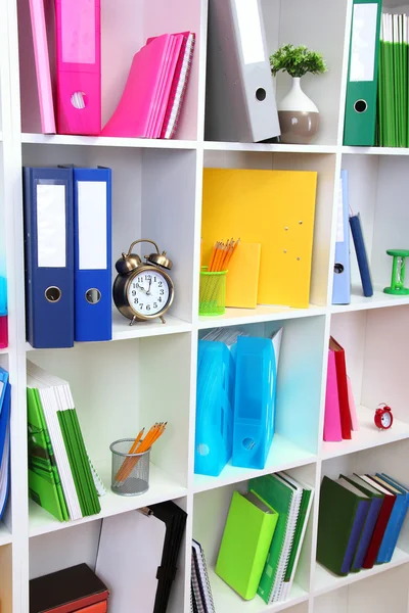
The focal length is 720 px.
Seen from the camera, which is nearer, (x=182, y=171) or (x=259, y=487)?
(x=182, y=171)

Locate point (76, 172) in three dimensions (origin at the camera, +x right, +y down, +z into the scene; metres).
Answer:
(-0.24, -0.25, 1.35)

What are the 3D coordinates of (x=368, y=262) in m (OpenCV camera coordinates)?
(0.46, -0.12, 2.02)

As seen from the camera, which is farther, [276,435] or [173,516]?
[276,435]

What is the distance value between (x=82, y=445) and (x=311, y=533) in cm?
78

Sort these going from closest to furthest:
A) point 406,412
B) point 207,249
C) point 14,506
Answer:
point 14,506 → point 207,249 → point 406,412

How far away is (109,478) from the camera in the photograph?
1.74m

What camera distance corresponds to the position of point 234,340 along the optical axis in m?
1.86

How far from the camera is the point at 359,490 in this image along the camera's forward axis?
6.90 feet

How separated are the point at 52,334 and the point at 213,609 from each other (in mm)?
889

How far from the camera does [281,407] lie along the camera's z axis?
6.52 ft

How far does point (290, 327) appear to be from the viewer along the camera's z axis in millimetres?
1930

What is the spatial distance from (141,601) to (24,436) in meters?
0.56

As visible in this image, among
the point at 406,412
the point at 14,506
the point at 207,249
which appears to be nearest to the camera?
the point at 14,506

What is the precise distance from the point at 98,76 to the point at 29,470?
2.70ft

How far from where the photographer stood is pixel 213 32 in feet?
4.98

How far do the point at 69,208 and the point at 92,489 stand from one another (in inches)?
23.5

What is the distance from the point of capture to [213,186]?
5.89 feet

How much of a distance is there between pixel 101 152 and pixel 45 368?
0.52 metres

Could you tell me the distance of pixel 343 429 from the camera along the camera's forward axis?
201cm

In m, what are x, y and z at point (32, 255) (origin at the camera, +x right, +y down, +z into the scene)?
(-0.32, -0.09, 1.33)

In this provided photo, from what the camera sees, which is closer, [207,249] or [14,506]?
[14,506]

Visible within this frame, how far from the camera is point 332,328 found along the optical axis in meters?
2.19
